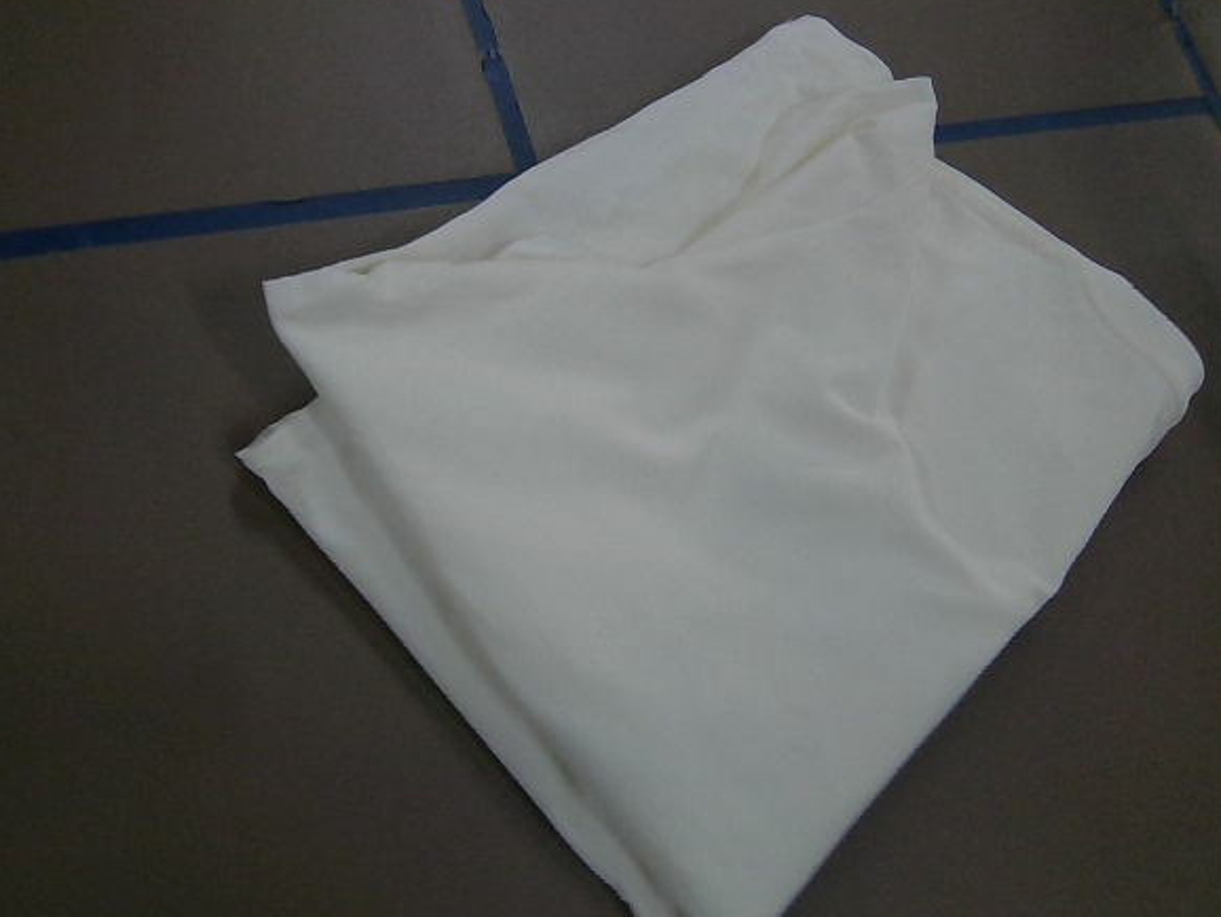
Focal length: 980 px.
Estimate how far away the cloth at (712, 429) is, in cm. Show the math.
Real span ~ 26.0 cm
Opposite edges: (485, 204), (968, 683)
Span in the image = sqrt((968 - 485)**2 + (683 - 204)**2) = 680 px
Distance = focal length * real span / span in the image = 980 * 26.0 / 680 = 37.5 cm
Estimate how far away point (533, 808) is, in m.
0.33
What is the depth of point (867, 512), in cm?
39.2
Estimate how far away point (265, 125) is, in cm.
37.2
